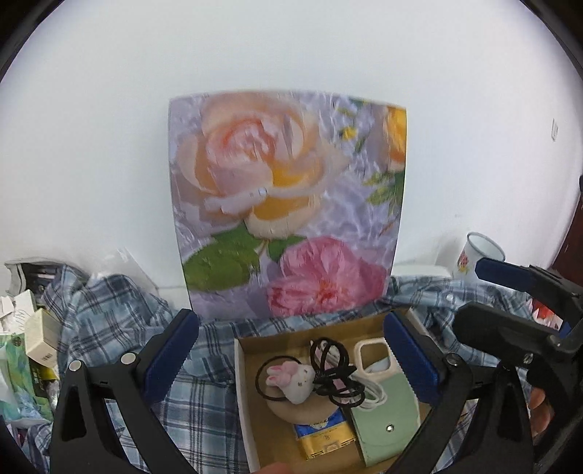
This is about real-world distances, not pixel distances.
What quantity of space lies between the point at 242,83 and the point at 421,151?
28.8cm

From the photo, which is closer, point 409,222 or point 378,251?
point 378,251

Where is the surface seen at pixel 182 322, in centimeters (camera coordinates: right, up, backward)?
(-5.0, -3.5, -9.0)

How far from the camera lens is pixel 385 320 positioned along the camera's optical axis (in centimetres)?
10.4

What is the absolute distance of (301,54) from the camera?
19.6 centimetres

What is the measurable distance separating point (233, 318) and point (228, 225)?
13.4cm

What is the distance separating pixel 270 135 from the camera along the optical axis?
22.5 cm

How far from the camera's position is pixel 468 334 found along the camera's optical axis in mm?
66

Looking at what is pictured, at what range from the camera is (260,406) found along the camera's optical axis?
19.9 cm

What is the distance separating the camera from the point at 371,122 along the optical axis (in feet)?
0.764

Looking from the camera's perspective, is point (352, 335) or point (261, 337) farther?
point (352, 335)

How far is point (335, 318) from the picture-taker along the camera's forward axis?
31.0cm

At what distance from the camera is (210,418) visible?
18.2cm

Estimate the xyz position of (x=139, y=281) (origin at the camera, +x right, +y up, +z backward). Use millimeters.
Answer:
(-247, -58, -301)

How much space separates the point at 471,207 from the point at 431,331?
327 mm

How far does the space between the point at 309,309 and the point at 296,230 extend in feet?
0.397
